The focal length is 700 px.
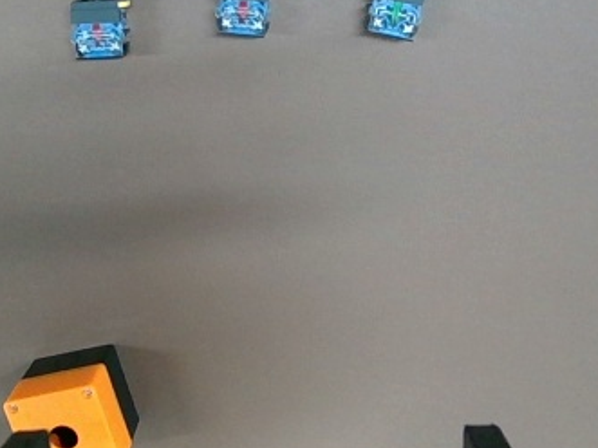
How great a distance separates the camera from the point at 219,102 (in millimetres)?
515

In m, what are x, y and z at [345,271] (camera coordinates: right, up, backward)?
(0.038, -0.038, -0.562)

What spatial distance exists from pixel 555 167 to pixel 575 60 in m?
0.082

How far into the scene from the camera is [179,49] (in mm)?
502

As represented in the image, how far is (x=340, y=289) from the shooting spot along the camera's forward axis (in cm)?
56.6

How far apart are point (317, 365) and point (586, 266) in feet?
0.765

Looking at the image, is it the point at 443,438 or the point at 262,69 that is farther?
the point at 443,438

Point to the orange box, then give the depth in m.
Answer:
[76,414], 0.530 m

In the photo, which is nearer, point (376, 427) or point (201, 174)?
point (201, 174)

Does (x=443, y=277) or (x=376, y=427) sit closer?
(x=443, y=277)

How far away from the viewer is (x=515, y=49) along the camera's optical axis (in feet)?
1.652

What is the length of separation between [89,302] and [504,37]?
15.03 inches

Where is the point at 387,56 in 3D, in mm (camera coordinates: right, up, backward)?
(65, 122, -504)

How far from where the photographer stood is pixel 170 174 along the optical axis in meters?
0.533

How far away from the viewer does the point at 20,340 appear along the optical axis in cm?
57.9

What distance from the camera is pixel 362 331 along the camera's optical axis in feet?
1.901

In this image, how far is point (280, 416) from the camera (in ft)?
1.988

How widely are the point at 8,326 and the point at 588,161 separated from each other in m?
0.479
